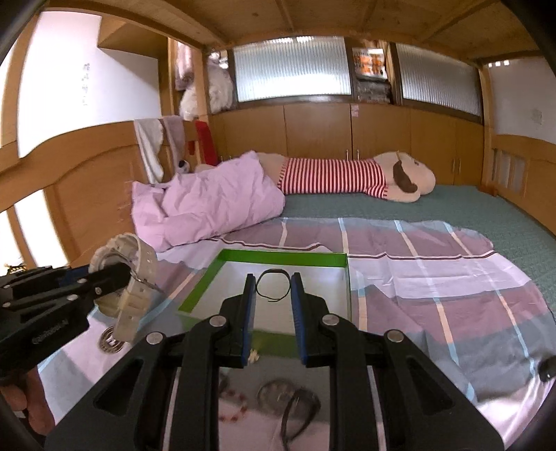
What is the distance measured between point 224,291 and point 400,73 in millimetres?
1442

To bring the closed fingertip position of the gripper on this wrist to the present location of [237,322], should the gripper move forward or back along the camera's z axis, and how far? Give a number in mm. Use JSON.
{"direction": "back", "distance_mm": 48}

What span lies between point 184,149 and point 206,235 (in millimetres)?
539

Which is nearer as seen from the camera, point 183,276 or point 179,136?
point 183,276

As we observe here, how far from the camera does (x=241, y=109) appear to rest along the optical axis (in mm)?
1149

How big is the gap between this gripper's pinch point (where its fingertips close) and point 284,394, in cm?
22.5

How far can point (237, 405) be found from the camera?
217 mm

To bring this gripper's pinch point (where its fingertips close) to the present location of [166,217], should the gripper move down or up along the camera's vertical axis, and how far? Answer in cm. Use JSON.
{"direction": "up", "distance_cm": 6.6}

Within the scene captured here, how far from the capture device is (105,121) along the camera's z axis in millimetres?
1410

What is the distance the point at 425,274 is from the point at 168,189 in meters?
0.851

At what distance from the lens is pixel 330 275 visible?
436 millimetres

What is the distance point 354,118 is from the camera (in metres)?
1.044

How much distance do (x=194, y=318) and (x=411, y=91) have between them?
149.4 centimetres

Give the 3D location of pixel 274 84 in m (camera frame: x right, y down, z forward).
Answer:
(-0.006, -0.866, 1.102)

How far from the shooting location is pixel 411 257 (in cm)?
47.8

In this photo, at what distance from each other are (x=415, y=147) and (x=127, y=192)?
147.4 centimetres

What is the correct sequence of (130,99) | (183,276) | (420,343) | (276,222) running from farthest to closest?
(130,99) > (276,222) > (183,276) > (420,343)

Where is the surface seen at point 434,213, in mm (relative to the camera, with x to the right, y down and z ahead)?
(651, -53, 700)

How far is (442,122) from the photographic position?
90.7cm

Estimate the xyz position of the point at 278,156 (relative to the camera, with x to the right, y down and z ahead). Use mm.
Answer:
(15, -360, 1078)

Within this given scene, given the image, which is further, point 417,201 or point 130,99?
point 130,99

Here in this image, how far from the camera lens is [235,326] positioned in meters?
0.079

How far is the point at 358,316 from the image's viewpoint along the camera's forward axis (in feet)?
1.142

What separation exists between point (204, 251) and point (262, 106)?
933mm

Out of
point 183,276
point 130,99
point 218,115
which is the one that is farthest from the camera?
point 130,99

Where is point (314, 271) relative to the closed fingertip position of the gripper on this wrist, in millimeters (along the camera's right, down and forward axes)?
(83, 60, 314)
